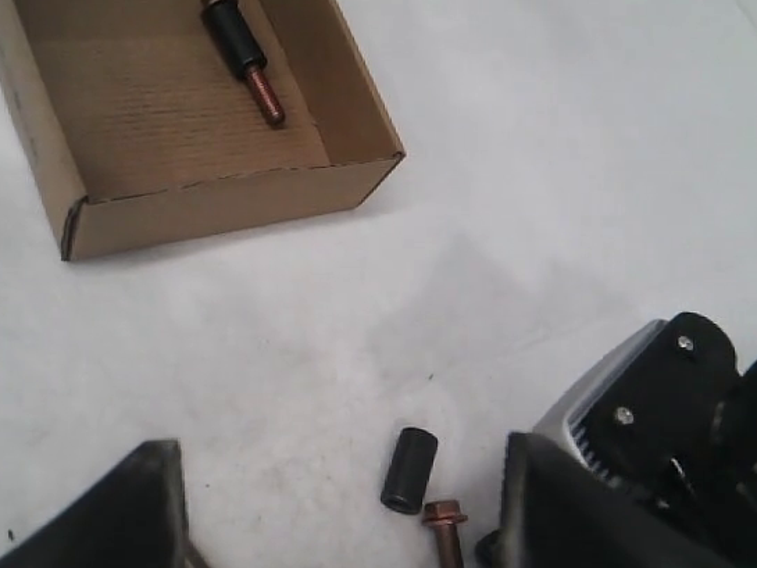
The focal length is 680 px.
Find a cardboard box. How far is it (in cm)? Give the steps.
Position in the image: (152, 149)
Endpoints: (18, 128), (363, 64)
Span in pixels = sqrt((363 - 18)^2 + (128 - 64)^2) = 351 px
Real span ≈ 15.0 cm
Depth = focal length * real span / span in pixels = 680 * 15.0 / 351 = 29.1 cm
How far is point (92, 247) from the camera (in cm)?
26.8
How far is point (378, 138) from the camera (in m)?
0.316
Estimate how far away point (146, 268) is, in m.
0.289
